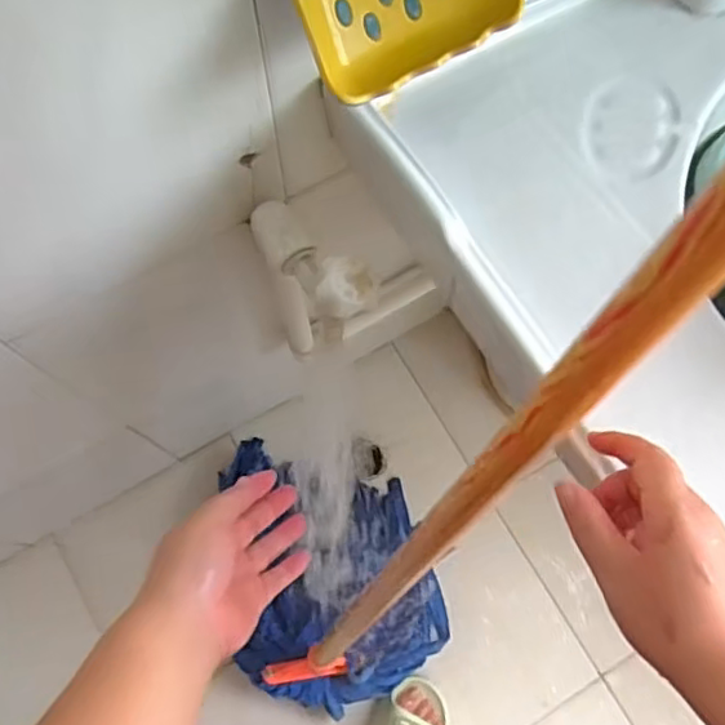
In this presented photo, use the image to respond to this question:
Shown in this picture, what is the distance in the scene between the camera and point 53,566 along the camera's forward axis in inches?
45.46

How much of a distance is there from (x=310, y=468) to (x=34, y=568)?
63.3 centimetres

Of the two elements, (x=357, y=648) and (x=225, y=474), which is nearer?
(x=357, y=648)

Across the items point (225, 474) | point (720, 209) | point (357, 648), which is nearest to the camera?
point (720, 209)

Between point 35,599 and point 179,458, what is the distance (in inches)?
11.64

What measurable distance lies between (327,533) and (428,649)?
14.70 inches

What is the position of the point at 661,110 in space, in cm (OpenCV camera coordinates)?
(21.0, -17.7, 53.3)

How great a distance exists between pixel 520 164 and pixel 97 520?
0.916 m

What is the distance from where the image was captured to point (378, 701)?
1.085 m

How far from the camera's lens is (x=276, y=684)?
103.9cm

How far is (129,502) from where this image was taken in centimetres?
119.2

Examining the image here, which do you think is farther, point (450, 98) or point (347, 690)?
point (347, 690)

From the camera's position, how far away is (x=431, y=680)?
1.125 meters

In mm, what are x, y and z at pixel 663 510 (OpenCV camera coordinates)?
(143, 70, 361)

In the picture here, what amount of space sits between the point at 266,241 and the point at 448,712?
84.6cm

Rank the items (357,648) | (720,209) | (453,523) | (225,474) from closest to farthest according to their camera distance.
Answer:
(720,209), (453,523), (357,648), (225,474)

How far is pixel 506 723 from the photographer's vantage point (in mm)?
1114

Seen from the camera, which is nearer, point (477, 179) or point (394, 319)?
point (477, 179)

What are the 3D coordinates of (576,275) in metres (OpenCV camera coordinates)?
(0.140, -0.057, 0.499)

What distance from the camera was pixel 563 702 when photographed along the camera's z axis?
1106 millimetres

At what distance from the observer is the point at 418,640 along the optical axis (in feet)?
3.631

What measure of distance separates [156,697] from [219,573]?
0.281 ft

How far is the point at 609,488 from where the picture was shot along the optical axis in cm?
41.2
